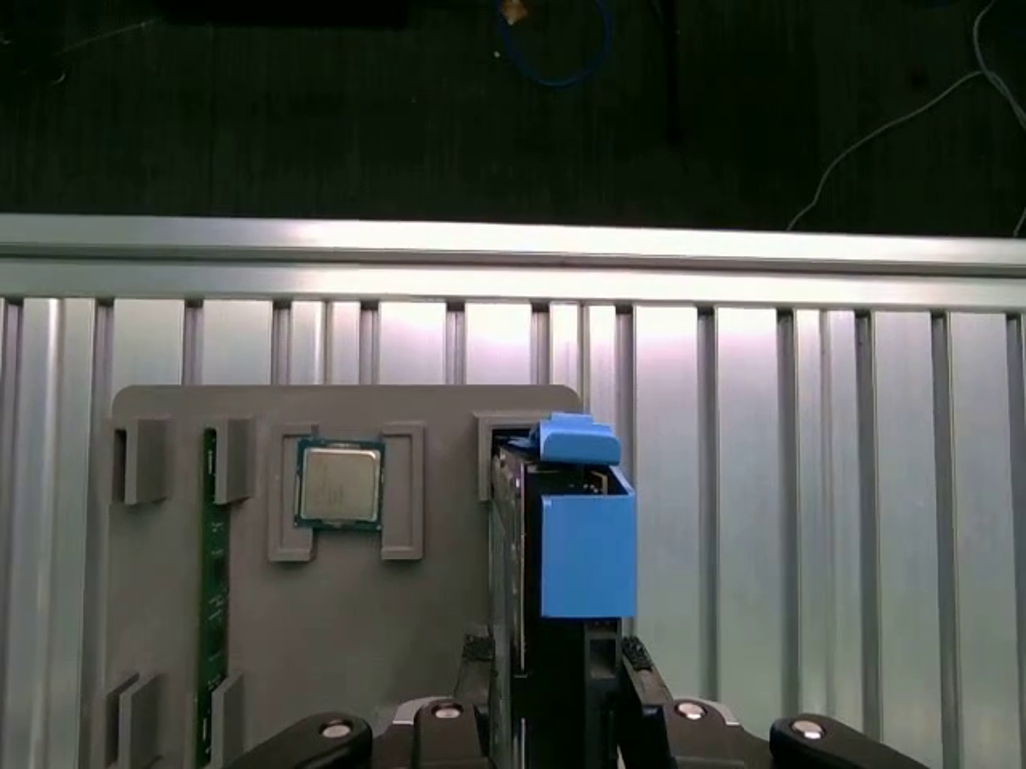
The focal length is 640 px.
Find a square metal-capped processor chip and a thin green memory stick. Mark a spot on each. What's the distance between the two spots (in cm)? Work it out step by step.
Square metal-capped processor chip: pixel (340, 479), depth ~ 26.5 cm
Thin green memory stick: pixel (212, 660), depth ~ 25.5 cm
Difference in the image plane ~ 8.8 cm
Depth difference = 26.5 - 25.5 = 1.0 cm
Total distance = sqrt(difference in the image plane**2 + depth difference**2) = sqrt(8.8**2 + 1.0**2) = 8.9 cm
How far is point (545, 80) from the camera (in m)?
1.14
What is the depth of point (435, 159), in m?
1.12
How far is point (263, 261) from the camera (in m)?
0.29
